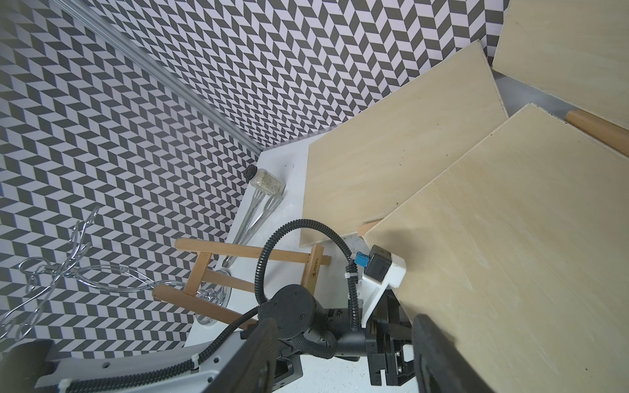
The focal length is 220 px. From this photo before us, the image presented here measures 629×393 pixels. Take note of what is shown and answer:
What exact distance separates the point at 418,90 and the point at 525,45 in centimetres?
17.8

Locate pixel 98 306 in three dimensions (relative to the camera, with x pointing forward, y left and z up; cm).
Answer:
(57.3, 59.0, -25.2)

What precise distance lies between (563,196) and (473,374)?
287 mm

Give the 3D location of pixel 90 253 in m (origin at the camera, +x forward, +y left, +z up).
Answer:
(0.570, 0.606, -0.123)

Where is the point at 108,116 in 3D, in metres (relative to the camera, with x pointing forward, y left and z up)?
(0.599, 0.588, 0.220)

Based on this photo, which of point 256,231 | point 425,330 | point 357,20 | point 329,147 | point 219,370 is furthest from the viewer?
point 256,231

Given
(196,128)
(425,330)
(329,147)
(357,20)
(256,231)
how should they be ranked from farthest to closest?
(196,128) > (256,231) > (329,147) > (357,20) > (425,330)

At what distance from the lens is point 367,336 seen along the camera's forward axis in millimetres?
250

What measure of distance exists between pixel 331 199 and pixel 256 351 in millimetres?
434

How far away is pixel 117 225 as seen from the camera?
61.1 cm

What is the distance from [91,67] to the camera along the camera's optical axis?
573 mm

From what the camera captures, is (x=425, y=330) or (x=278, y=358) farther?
(x=278, y=358)

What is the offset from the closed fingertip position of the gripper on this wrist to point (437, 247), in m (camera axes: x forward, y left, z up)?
(0.191, -0.143, -0.004)

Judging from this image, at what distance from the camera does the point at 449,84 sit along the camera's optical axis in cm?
40.7

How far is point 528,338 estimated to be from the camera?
21.7 cm

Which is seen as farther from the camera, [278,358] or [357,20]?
[357,20]

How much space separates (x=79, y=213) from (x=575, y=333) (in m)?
0.928

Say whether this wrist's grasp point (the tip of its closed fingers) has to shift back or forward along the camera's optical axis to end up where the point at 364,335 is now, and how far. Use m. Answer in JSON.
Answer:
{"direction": "forward", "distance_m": 0.159}

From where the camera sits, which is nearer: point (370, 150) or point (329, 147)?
point (370, 150)

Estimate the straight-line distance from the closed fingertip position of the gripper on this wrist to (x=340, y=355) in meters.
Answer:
0.214

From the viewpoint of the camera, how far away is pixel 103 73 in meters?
0.590

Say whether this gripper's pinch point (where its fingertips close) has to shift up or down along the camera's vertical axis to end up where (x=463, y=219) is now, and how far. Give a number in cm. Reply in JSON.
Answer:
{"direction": "up", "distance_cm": 3.1}

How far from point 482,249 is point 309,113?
0.577m

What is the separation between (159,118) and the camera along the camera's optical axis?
27.07 inches

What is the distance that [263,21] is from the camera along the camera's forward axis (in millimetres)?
480

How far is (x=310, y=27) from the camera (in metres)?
0.468

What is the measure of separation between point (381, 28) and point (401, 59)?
0.075 m
